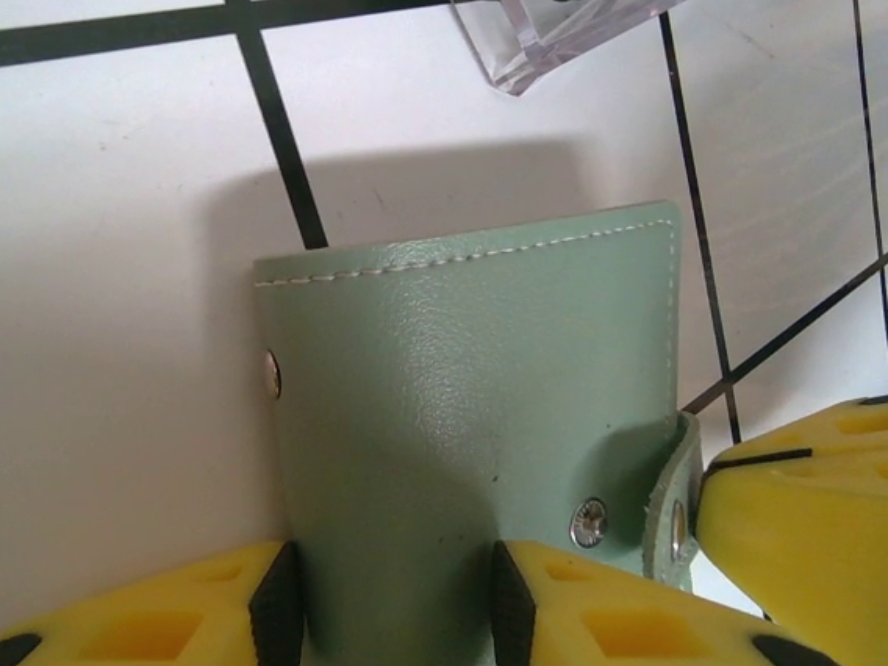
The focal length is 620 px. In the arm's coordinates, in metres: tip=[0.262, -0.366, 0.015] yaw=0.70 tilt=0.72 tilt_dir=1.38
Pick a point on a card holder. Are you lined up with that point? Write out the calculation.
Card holder: at (466, 418)
Where the gripper would land, going straight down: (394, 568)
Gap right in the image ≈ 0.004 m
Gap up in the image ≈ 0.024 m
Image right, in the arm's axes = (cos(yaw), sin(yaw)) = (cos(0.70), sin(0.70)) = (0.765, 0.644)
Image up, in the arm's axes = (-sin(yaw), cos(yaw)) = (-0.644, 0.765)
Move = gap right × image right + gap up × image up = 0.004 × (0.765, 0.644) + 0.024 × (-0.644, 0.765) = (-0.012, 0.021) m
Target = tip + move = (0.262, -0.366) + (-0.012, 0.021) = (0.250, -0.345) m
Length of the move = √((-0.012)² + 0.021²) = 0.024 m
Lined up (within 0.02 m)? 0.024 ≥ 0.02, so no
